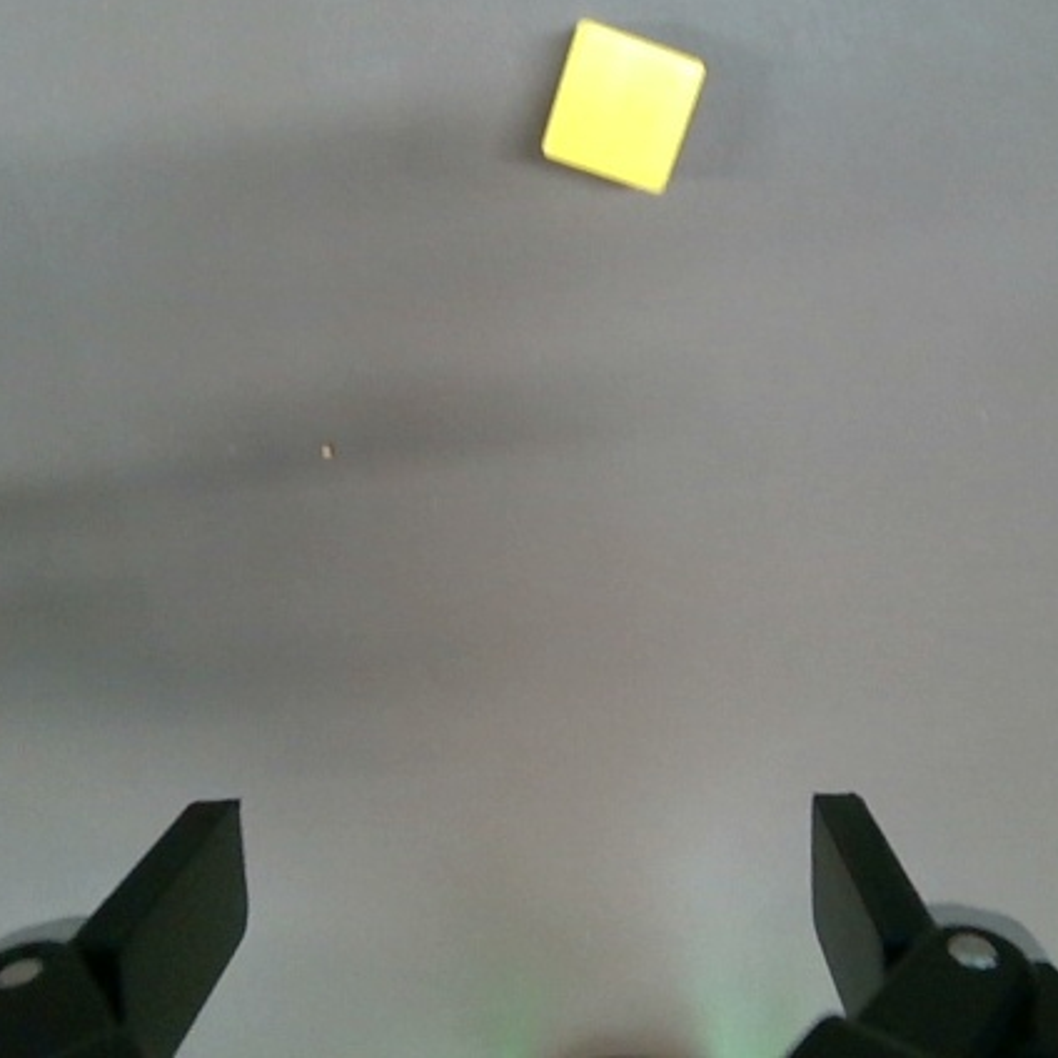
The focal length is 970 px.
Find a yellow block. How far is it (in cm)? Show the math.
Location: (627, 91)
Edge pixels: (599, 176), (644, 41)
Size in the image = √((644 - 599)² + (176 - 41)²) = 142 px
Physical size ≈ 5.0 cm
Distance = focal length · physical size / size in the image = 970 · 5.0 / 142 = 34.2 cm
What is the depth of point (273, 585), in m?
0.491
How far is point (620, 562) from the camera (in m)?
0.486
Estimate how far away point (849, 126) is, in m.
0.405
